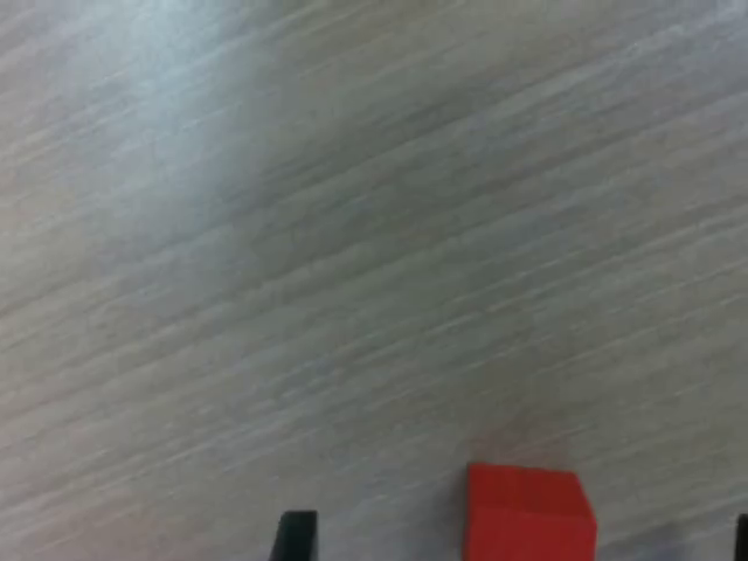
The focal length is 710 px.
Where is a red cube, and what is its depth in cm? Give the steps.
Position in the image: (528, 514)
Opposite edges: (468, 512), (593, 512)
Span in the image = 593 - 468 = 125 px
Actual span: about 2.6 cm
Depth = focal length * actual span / span in the image = 710 * 2.6 / 125 = 14.8 cm
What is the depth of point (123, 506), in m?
0.184
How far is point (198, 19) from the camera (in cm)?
16.6
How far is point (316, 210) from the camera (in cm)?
16.9
